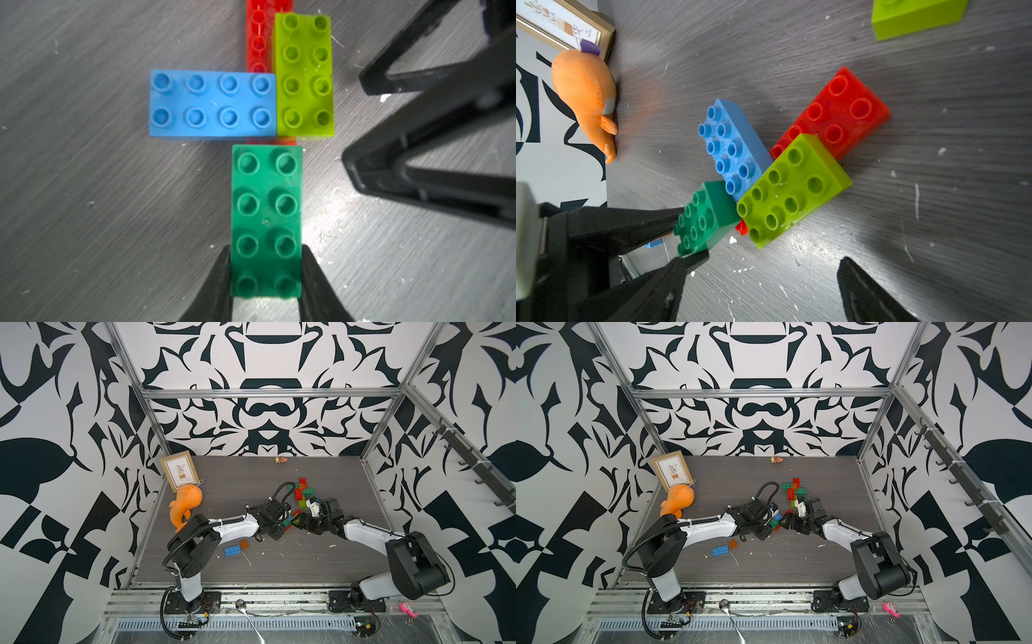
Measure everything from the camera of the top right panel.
Input: Am I right that the orange plush located at (585, 91) is wider than 0.2 m? (yes/no)
Output: no
Input: Looking at this photo, what's the depth of the orange plush located at (585, 91)? In metres, please.
Output: approx. 0.376 m
